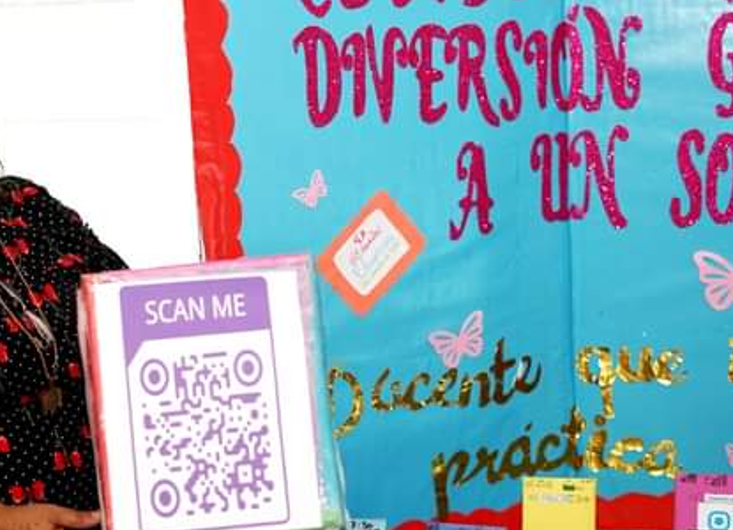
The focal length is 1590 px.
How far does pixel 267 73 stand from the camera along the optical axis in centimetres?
252

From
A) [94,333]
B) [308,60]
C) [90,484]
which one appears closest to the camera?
[94,333]

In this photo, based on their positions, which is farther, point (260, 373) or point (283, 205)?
point (283, 205)

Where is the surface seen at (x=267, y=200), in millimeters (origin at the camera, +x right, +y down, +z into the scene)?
(-157, -103, 2531)

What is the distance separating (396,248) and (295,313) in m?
0.91

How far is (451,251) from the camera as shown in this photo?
255 centimetres

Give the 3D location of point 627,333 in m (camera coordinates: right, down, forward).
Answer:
(0.42, 0.11, 2.56)

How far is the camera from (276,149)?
8.30 feet

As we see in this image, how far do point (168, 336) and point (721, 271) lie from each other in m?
1.20

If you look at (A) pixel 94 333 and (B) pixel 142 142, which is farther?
(B) pixel 142 142

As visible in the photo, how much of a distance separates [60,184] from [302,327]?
1.35m

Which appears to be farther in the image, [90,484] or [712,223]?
[712,223]

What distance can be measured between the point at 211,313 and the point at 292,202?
3.00 ft

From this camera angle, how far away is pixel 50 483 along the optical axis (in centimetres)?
186

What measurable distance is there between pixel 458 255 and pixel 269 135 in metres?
0.36

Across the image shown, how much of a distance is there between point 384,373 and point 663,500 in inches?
19.7

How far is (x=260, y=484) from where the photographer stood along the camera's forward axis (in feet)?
5.28

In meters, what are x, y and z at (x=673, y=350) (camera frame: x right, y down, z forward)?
(0.49, 0.14, 2.56)

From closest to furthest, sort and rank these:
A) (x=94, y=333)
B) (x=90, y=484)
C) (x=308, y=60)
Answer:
(x=94, y=333) < (x=90, y=484) < (x=308, y=60)

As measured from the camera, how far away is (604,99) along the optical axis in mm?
2539

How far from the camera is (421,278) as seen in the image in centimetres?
256

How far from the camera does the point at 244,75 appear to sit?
2.51 meters

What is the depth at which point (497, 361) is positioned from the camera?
2.57 m
